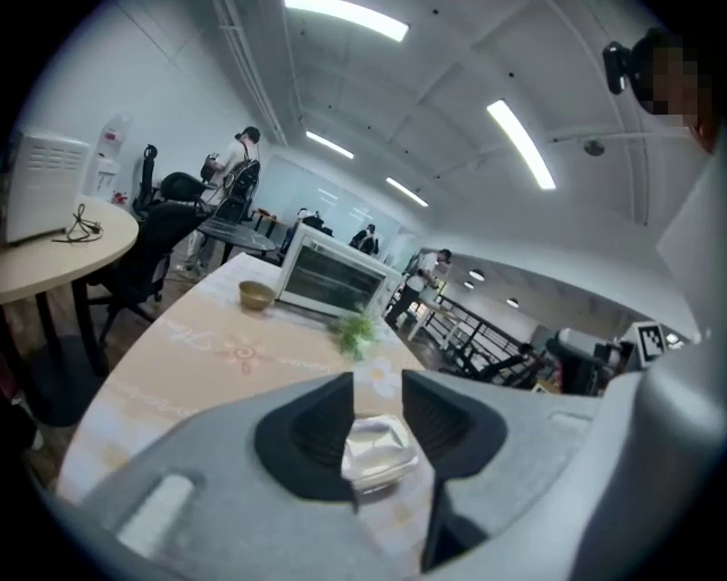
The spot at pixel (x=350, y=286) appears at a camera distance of 0.6m.
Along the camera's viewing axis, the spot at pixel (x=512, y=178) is 2.4m out.
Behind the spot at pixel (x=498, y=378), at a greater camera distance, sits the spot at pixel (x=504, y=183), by 0.6m.
